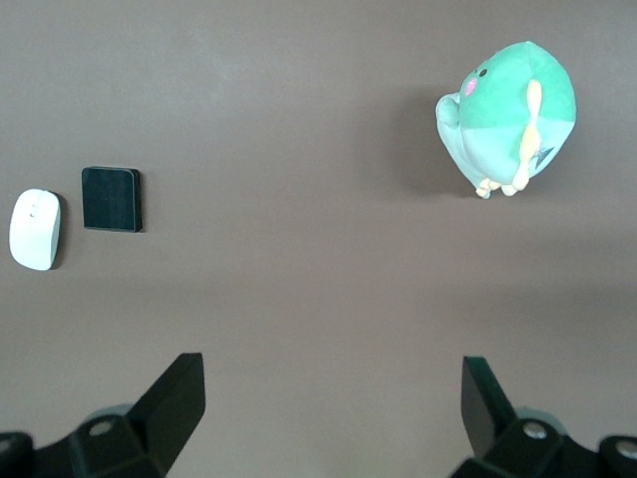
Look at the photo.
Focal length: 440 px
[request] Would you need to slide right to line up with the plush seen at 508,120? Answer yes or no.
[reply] Yes
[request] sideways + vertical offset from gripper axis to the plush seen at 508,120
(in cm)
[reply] 13.6 centimetres right; 10.9 centimetres up
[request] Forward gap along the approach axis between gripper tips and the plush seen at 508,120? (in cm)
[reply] 22.9 centimetres
